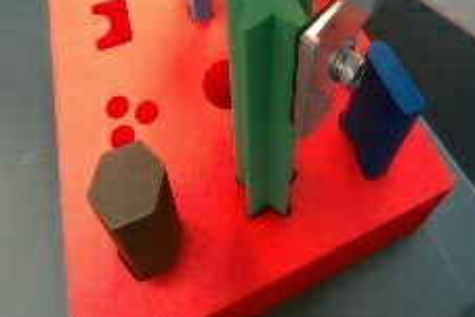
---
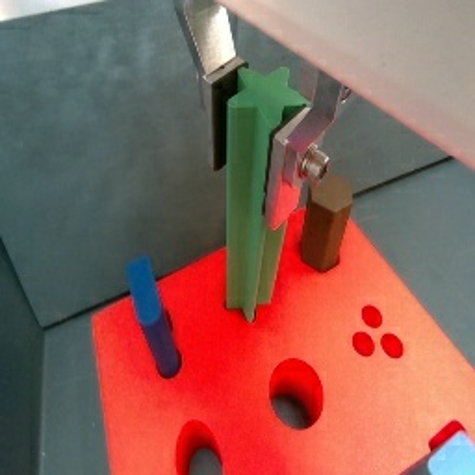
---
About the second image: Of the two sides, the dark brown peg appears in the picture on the right.
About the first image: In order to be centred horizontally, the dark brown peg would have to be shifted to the right.
